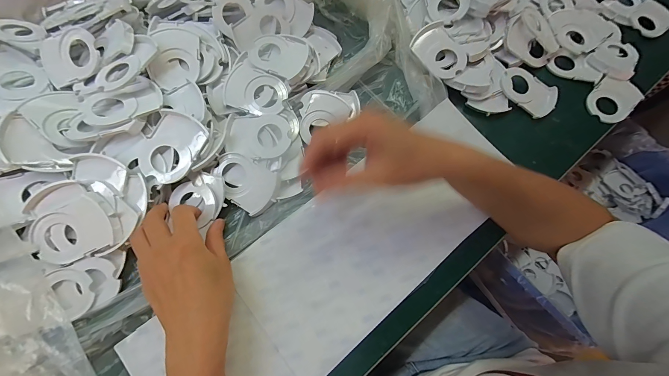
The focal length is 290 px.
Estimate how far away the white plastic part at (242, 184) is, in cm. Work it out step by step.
Opposite edges: (215, 167), (275, 200)
Real span ≈ 8.0 cm
Span in the image = √((275 - 215)² + (200 - 167)²) = 68 px
Depth = focal length · real span / span in the image = 290 · 8.0 / 68 = 34.1 cm
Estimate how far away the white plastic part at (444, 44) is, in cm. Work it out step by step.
Opposite edges: (421, 28), (457, 74)
Real span ≈ 8.1 cm
Span in the image = √((457 - 421)² + (74 - 28)²) = 58 px
Depth = focal length · real span / span in the image = 290 · 8.1 / 58 = 40.5 cm
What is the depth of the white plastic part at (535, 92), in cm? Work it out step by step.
Opposite edges: (501, 78), (555, 108)
Real span ≈ 8.8 cm
Span in the image = √((555 - 501)² + (108 - 78)²) = 62 px
Depth = focal length · real span / span in the image = 290 · 8.8 / 62 = 41.2 cm
